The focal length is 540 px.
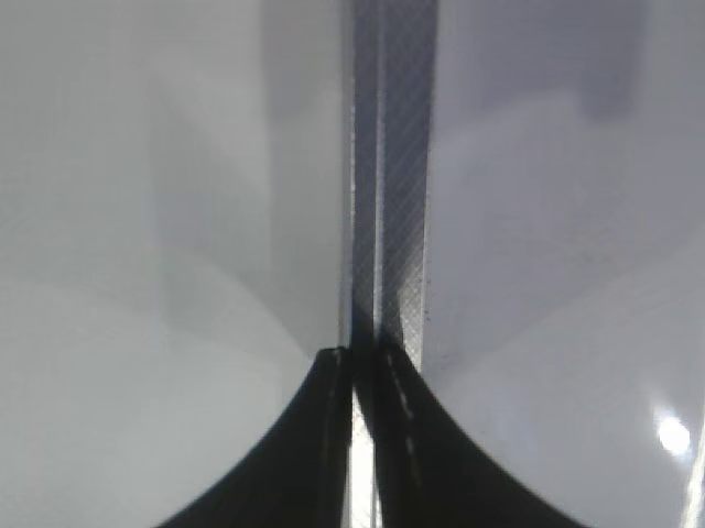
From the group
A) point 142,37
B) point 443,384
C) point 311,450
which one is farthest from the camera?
point 443,384

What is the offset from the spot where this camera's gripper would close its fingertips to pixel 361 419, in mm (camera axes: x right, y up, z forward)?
(0, -7, 13)

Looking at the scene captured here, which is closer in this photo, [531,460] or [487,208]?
[487,208]

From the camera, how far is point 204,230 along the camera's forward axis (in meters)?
0.121

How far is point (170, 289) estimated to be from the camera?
0.124 meters

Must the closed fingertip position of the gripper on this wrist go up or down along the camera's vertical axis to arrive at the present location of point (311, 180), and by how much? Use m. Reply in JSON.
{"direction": "up", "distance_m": 0.050}

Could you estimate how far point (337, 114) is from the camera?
11.5 centimetres

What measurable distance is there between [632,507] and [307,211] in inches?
4.95

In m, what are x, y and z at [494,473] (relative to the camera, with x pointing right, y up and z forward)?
(0.019, -0.030, 0.073)

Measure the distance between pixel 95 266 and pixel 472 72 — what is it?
9.1 centimetres

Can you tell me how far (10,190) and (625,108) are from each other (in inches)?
5.19

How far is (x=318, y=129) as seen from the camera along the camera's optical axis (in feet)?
0.380

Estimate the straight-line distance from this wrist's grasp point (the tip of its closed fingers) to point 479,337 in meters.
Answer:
0.033

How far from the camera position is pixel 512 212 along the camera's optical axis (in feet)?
0.406

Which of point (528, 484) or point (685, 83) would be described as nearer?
point (685, 83)

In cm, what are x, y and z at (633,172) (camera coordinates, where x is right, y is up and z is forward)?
(6.4, 1.7, 12.4)

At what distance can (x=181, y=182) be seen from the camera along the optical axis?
11.7 cm

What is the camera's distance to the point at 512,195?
0.402 ft

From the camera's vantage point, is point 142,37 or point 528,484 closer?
point 142,37

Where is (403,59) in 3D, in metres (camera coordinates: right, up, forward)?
(0.010, 0.038, 0.111)

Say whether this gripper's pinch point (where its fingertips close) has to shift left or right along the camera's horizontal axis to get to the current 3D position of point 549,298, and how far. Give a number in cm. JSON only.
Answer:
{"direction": "right", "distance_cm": 4.5}

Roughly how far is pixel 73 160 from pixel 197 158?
2.5 centimetres

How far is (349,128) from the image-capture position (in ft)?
0.380

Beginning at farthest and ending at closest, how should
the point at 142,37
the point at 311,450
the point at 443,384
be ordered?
the point at 443,384 → the point at 142,37 → the point at 311,450

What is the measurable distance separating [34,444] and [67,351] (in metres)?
0.027

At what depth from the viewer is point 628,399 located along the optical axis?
0.470ft

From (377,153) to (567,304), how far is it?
0.060 meters
